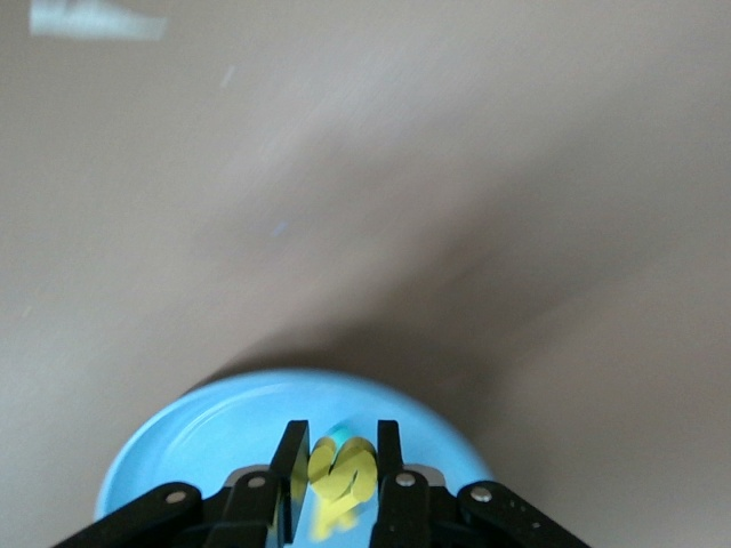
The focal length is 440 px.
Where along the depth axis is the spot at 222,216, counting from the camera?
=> Its depth is about 198 mm.
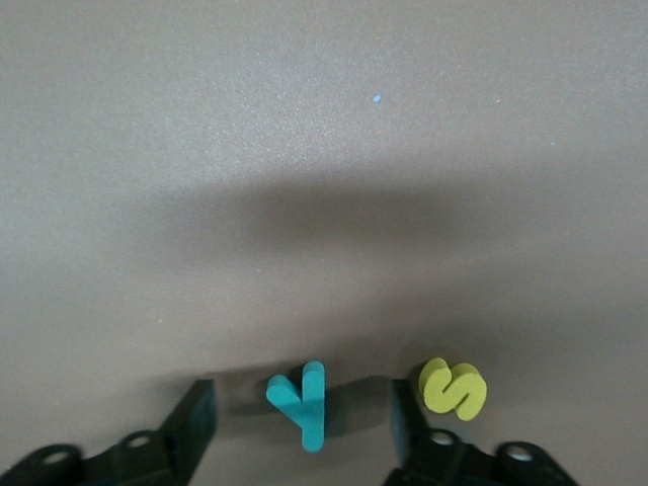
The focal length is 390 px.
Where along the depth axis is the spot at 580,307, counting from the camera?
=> Its depth is about 149 mm.
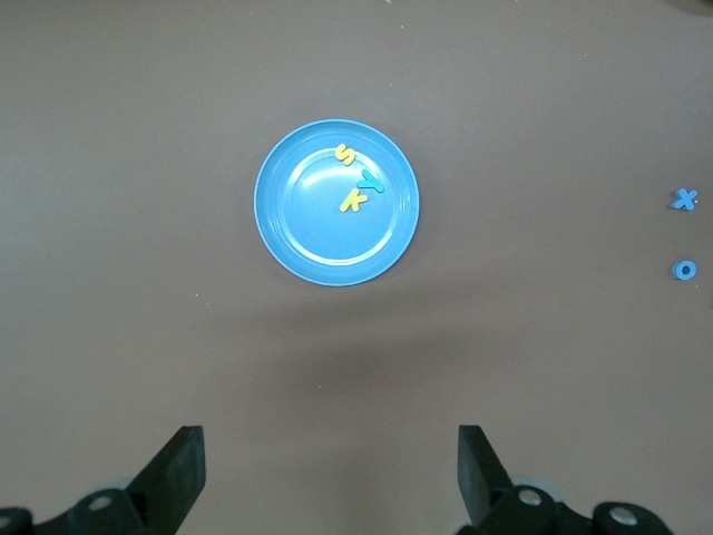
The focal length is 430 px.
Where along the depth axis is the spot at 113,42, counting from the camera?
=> Its depth is about 509 mm.
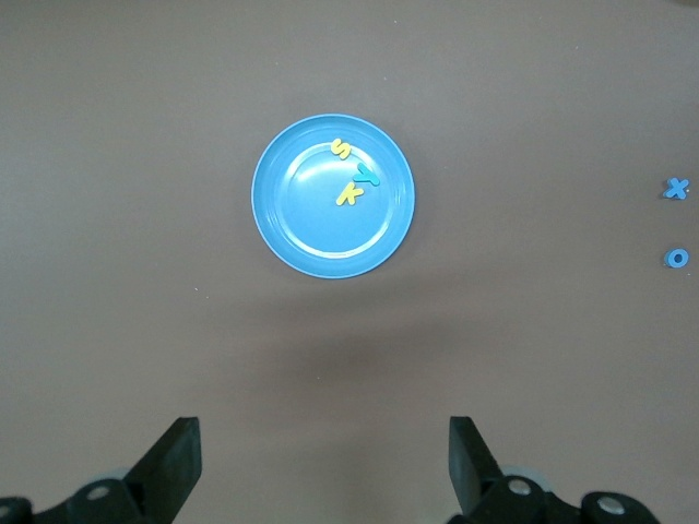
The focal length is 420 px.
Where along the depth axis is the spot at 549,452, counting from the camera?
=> Its depth is about 587 mm.
